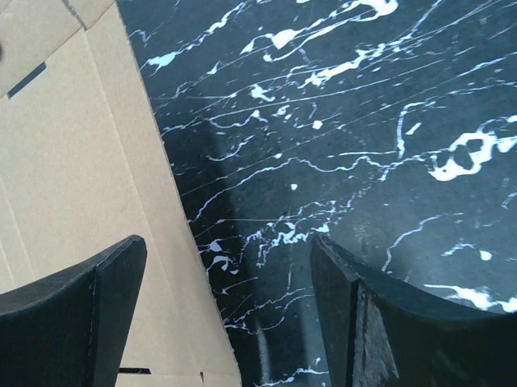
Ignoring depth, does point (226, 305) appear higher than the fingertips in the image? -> no
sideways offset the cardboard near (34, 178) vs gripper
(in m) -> 0.130 m left
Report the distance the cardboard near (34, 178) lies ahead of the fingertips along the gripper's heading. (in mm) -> 81 mm
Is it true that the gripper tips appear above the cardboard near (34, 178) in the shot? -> no
